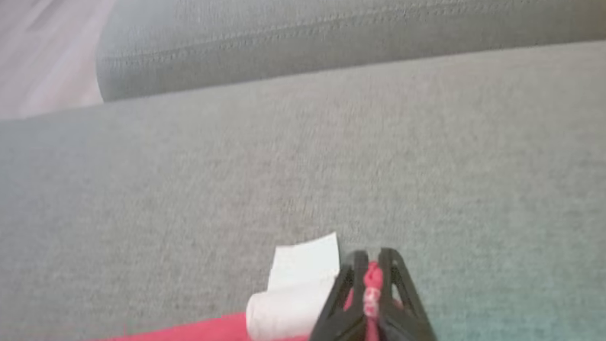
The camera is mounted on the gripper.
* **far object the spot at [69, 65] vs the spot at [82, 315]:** the spot at [69, 65]
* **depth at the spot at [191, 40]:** 16.0 inches
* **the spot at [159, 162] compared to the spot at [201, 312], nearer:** the spot at [201, 312]
